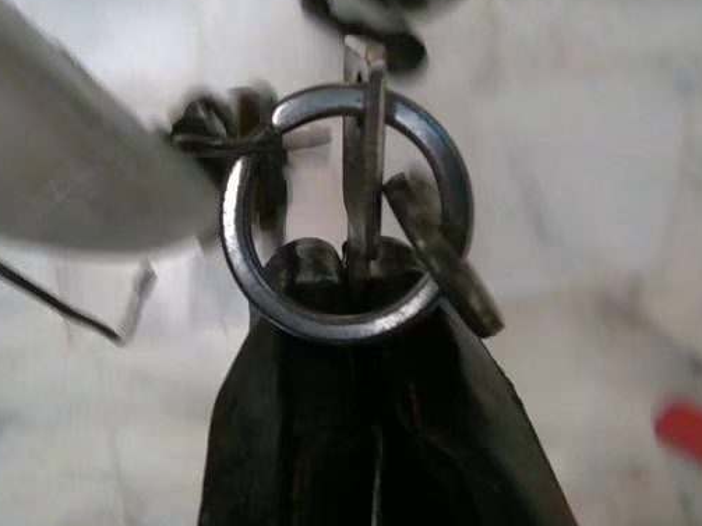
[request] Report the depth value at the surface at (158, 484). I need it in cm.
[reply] 81.2
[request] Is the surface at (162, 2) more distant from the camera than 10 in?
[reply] Yes
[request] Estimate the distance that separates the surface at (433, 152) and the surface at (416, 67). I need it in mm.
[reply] 718
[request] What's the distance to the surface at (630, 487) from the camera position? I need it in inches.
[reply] 34.4
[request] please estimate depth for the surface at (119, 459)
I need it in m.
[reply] 0.808
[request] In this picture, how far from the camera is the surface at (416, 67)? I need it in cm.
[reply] 74.9
